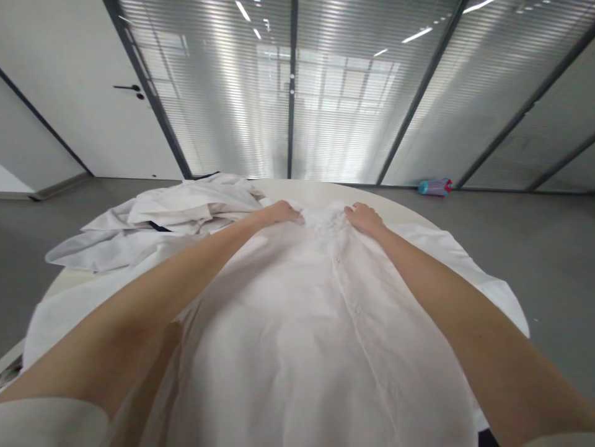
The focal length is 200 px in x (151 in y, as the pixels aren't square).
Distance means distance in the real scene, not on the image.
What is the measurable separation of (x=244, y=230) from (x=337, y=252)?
0.195 meters

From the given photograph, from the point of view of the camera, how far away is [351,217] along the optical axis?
0.454 metres

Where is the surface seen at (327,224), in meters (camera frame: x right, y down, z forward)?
(0.071, 0.004, 0.454)

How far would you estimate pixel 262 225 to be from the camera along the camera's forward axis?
0.347 meters

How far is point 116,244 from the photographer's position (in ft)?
1.421

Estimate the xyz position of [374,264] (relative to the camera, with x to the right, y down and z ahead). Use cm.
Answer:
(15.0, 10.5, 37.2)

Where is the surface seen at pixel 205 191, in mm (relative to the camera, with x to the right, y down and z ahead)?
(-201, -93, 447)

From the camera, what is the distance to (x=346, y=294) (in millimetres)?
321

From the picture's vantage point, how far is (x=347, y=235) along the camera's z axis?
17.04 inches

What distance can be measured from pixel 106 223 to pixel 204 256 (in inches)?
14.36

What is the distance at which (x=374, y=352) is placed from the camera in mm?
250

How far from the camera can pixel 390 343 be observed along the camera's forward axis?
259 millimetres

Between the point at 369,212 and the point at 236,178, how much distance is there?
39.2cm

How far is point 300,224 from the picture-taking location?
429 millimetres

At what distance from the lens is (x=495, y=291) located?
0.323 m

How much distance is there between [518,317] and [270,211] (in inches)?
19.45
